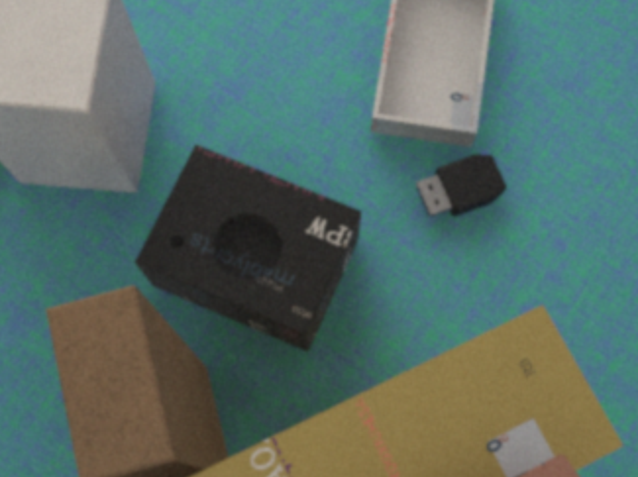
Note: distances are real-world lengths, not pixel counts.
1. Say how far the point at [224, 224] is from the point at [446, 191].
8.5 centimeters
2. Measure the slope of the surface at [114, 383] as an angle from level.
0°
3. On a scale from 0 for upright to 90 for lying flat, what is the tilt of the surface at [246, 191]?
90°
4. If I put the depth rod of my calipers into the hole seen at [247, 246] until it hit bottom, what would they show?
0.7 centimeters
